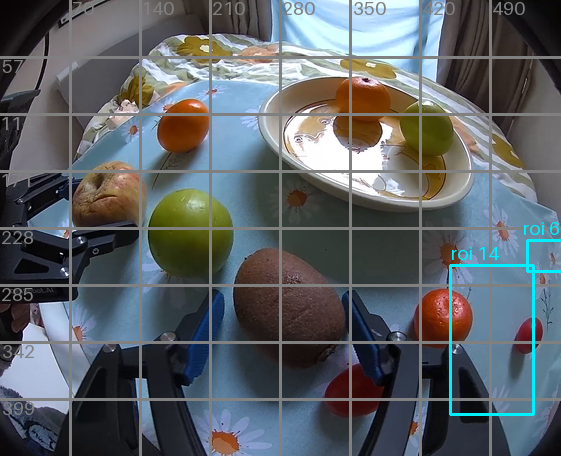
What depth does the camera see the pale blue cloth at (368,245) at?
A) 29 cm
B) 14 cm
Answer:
B
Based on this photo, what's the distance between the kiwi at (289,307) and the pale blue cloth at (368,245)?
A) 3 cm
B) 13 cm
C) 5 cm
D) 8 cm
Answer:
D
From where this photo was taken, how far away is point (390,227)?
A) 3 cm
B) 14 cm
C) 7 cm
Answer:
B
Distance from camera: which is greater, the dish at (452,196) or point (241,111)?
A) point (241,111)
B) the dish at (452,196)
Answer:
A
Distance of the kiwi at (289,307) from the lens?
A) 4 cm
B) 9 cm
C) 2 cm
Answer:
B
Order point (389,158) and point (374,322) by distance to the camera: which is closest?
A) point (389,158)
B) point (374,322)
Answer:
B
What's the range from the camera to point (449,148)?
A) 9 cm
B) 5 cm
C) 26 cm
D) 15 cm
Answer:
D
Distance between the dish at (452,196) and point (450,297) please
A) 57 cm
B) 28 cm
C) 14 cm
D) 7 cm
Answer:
D
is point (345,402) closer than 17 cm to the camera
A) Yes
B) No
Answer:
A
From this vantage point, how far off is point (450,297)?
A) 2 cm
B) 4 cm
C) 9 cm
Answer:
C
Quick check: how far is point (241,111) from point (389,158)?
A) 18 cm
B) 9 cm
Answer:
A
